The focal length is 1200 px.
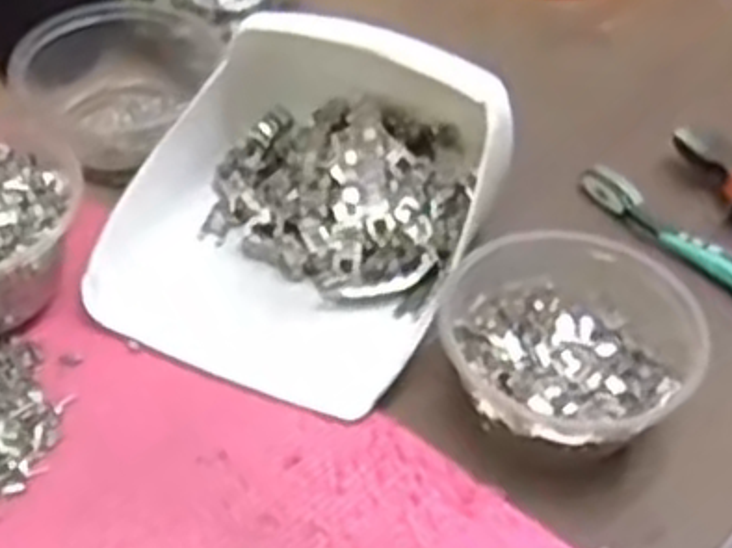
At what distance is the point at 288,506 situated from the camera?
1.555 feet

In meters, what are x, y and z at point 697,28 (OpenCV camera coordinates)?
(0.195, -0.145, 0.735)

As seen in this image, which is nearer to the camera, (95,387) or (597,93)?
(95,387)

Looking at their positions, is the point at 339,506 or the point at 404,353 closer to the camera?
the point at 339,506

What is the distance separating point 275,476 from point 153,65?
11.43 inches

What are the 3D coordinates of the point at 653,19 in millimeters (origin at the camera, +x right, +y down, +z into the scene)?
(171, -152, 742)

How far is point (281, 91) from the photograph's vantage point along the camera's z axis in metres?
0.624

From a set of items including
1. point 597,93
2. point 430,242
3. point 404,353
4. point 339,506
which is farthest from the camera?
point 597,93

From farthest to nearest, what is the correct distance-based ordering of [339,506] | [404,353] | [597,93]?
[597,93] > [404,353] > [339,506]

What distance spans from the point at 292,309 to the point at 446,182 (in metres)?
0.099

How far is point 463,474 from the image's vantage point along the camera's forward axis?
19.19 inches

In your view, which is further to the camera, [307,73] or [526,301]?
[307,73]

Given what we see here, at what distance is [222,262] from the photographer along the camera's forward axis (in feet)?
1.876

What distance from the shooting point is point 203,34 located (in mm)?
637

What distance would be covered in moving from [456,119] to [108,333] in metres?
0.202

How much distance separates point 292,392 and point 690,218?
0.799 feet

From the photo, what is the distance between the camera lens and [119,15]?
64.6 centimetres

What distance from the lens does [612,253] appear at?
20.54 inches

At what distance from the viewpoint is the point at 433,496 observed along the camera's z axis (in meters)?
0.481

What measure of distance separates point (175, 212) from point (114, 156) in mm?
53

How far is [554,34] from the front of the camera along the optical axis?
2.371 ft

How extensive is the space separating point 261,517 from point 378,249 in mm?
149

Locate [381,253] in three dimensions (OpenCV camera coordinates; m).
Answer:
(0.007, -0.009, 0.562)
